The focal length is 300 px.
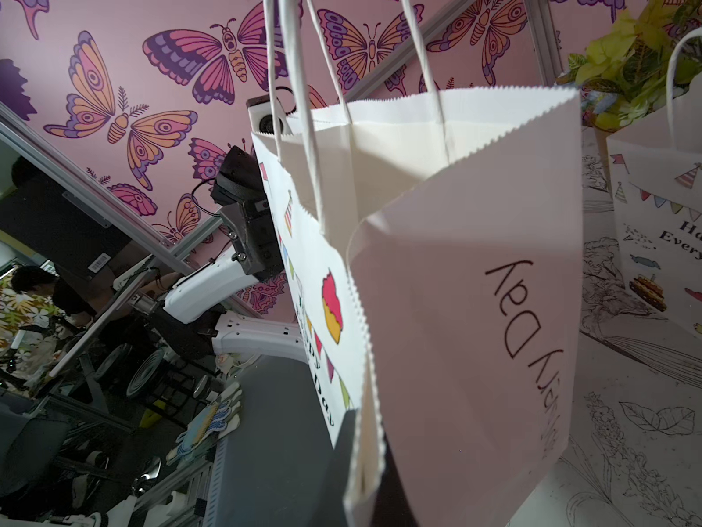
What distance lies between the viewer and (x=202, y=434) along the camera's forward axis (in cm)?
81.9

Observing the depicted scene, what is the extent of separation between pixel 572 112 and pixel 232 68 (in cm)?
70.1

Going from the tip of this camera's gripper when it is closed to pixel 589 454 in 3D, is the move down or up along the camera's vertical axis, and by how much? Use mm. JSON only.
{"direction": "down", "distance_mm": 175}

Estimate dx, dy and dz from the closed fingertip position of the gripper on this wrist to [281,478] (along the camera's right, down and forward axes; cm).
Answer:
(-14.8, 36.8, 53.3)

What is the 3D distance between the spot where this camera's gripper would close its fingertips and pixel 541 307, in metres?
0.087

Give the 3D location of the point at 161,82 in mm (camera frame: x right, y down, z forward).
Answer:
(-384, -343, 610)

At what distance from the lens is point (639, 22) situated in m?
0.405

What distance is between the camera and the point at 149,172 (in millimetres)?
683

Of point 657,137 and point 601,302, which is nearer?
point 657,137

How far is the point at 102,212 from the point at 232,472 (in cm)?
64.1

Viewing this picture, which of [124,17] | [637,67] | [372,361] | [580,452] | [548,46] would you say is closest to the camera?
[372,361]

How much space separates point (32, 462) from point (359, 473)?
2.863 m

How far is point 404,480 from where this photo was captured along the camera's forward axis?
109 mm

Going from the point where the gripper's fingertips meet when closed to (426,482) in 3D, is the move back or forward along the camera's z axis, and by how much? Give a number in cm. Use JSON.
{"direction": "forward", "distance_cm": 2.1}

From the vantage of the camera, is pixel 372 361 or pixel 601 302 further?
pixel 601 302

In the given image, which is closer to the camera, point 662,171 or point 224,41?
point 662,171

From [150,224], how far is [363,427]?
82.8cm

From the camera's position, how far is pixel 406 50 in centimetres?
63.6

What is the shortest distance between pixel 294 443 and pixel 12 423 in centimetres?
231.8

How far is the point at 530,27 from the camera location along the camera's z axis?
669 mm

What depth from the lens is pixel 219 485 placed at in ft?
2.374

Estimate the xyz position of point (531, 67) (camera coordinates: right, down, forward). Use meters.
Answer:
(0.452, -0.454, 0.713)

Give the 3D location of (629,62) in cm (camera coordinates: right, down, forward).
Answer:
(40.1, -26.8, 40.6)

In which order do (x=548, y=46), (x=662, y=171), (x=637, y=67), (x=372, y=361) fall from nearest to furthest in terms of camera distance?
(x=372, y=361) < (x=662, y=171) < (x=637, y=67) < (x=548, y=46)

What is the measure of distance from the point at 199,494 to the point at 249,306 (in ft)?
1.439

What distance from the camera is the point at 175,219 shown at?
2.430 ft

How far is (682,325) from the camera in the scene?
0.380 meters
